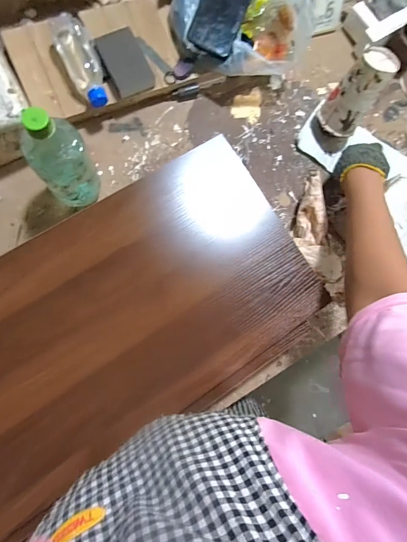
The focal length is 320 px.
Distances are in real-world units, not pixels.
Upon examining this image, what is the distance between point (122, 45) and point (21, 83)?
0.587 ft

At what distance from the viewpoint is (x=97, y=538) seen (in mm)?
238

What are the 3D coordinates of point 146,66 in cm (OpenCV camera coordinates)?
(-10.0, -35.6, 55.9)

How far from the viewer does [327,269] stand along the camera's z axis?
1.815 feet

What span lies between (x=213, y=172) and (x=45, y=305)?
314 mm

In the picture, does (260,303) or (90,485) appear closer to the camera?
(90,485)

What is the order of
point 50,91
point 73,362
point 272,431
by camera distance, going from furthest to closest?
point 50,91
point 73,362
point 272,431

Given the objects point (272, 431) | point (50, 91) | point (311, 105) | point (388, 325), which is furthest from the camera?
point (311, 105)

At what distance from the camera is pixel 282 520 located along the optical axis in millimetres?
203

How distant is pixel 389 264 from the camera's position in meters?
0.39

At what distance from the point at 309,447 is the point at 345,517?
0.07 m

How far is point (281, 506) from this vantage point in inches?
8.36

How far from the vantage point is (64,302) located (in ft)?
1.52

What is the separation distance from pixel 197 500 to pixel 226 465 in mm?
34

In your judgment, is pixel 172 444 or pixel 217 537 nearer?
pixel 217 537

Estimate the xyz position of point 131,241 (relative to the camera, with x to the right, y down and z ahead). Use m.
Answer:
(-0.106, -0.044, 0.473)

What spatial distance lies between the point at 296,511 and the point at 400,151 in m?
0.70

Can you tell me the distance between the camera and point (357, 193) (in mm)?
476

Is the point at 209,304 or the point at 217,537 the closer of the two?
the point at 217,537

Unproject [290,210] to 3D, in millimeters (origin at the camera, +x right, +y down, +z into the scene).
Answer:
(166, -115, 613)

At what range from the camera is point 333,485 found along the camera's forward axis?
0.23 meters

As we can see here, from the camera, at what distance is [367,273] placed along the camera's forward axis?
404 millimetres

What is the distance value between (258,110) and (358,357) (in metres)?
0.51
